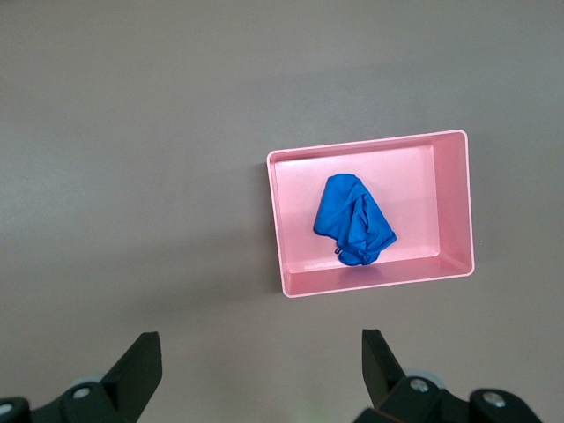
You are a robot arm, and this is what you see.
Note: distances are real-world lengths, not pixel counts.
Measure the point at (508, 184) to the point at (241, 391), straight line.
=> Around 26.0 inches.
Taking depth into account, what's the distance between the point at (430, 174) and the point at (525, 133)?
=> That's roughly 7.6 inches.
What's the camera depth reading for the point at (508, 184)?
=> 25.3 inches, roughly.
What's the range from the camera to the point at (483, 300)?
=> 26.4 inches or so.
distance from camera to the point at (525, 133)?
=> It's roughly 24.8 inches from the lens.
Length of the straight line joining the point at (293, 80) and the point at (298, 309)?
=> About 17.0 inches apart.
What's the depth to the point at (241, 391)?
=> It's about 27.0 inches away.
